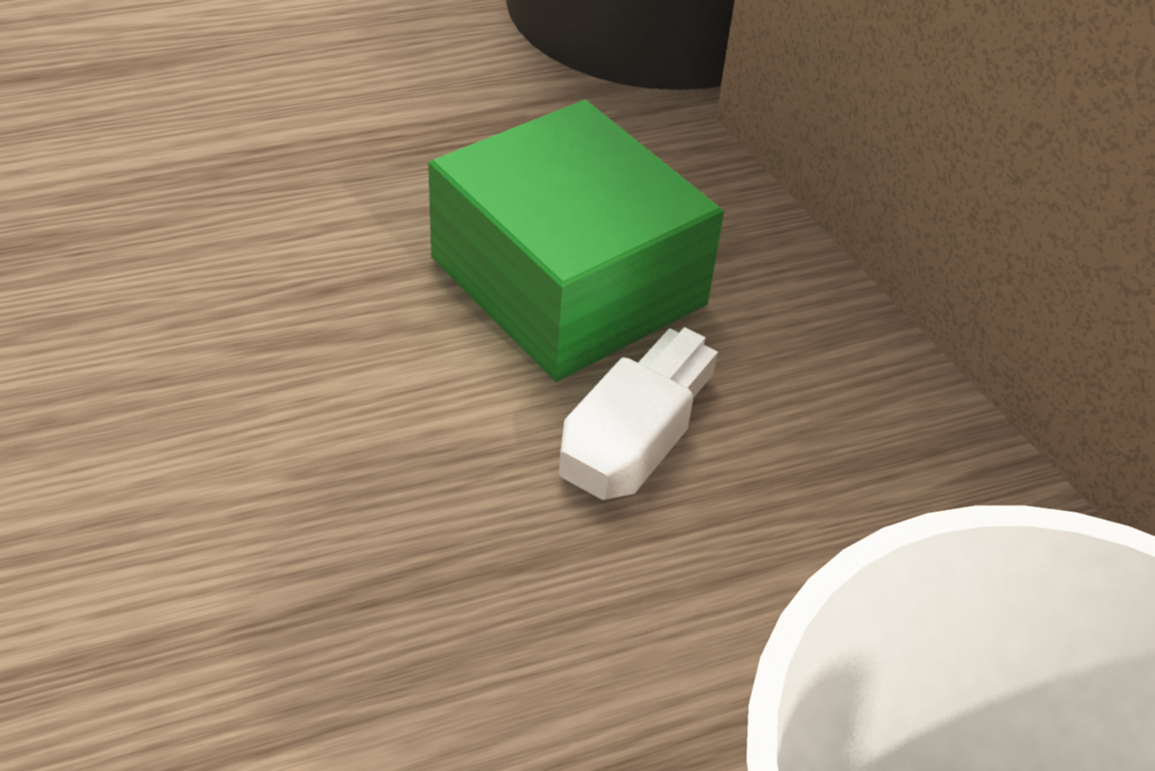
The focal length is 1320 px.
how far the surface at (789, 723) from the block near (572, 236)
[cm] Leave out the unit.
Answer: 13.4
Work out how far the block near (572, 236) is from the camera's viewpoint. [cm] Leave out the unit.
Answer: 26.5
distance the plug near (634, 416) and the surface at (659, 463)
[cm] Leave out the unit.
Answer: 1.3
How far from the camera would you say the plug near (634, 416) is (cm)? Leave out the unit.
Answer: 25.4
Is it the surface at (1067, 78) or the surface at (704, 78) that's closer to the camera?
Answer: surface at (1067, 78)
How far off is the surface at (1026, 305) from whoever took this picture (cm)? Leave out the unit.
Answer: 26.0
